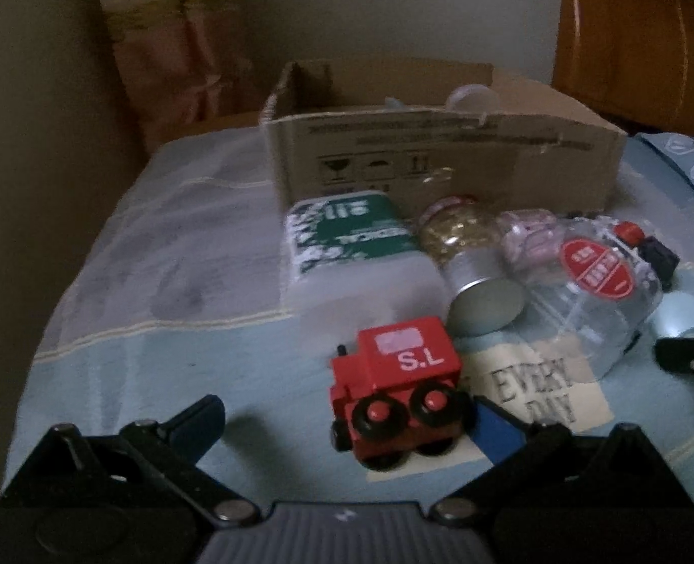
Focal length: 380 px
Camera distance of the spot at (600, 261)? 16 cm
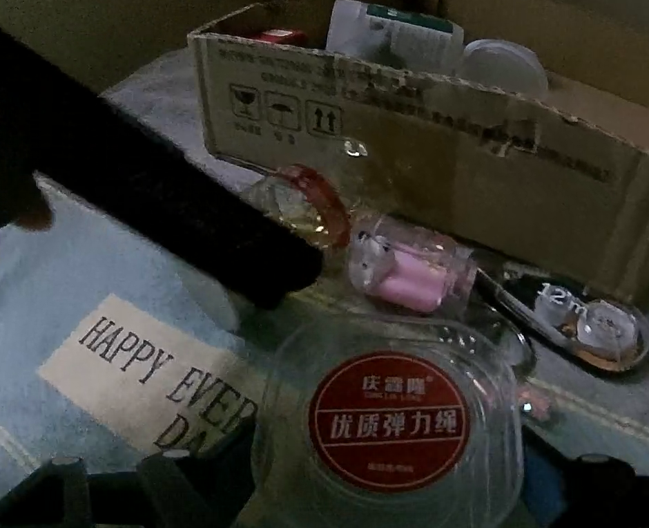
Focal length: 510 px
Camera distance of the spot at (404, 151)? 22 cm
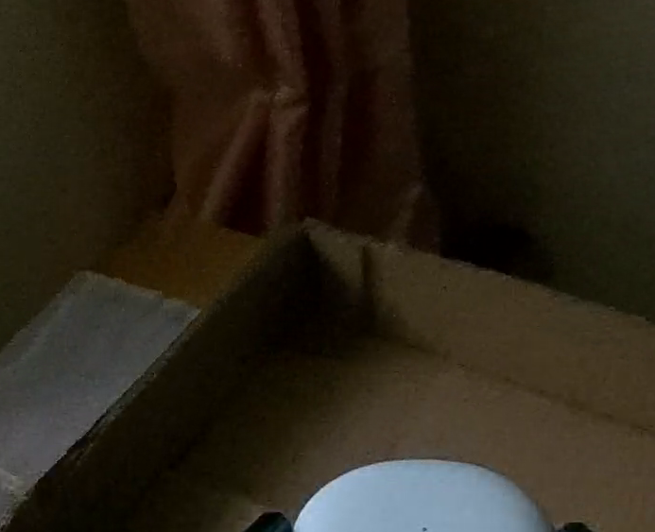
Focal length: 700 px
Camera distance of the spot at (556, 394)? 32 cm
